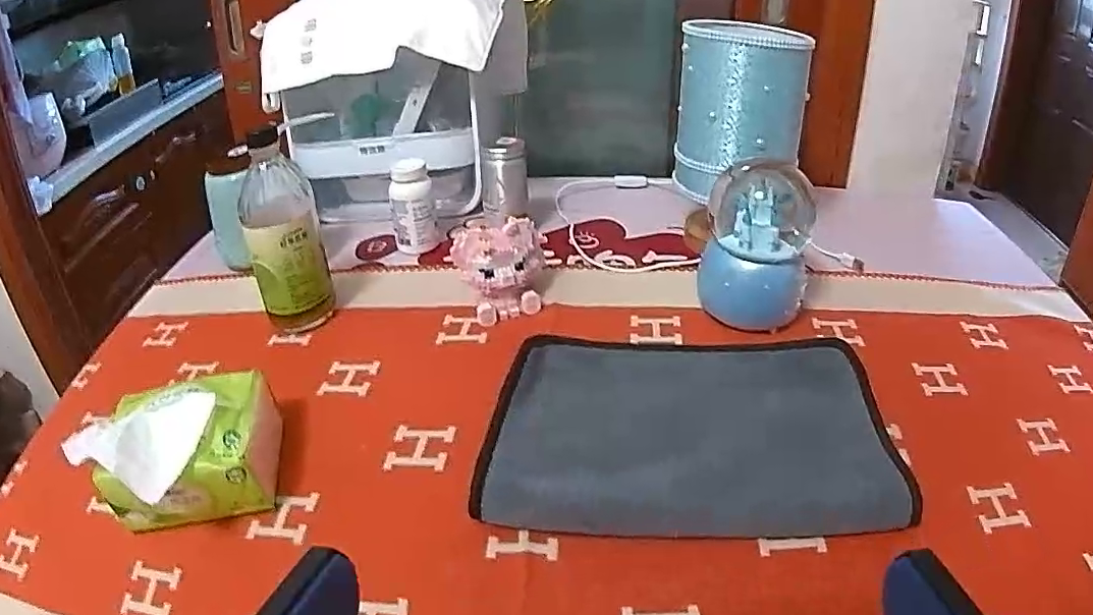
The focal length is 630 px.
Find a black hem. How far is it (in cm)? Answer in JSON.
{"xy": [690, 441], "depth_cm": 44.5}
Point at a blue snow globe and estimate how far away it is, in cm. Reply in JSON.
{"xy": [756, 268], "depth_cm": 52.6}
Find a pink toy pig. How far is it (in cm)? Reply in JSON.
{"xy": [501, 263], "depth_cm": 54.2}
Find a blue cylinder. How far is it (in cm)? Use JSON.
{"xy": [746, 105], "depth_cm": 55.4}
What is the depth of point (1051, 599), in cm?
33.7
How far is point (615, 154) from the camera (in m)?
0.89
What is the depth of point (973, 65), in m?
2.46
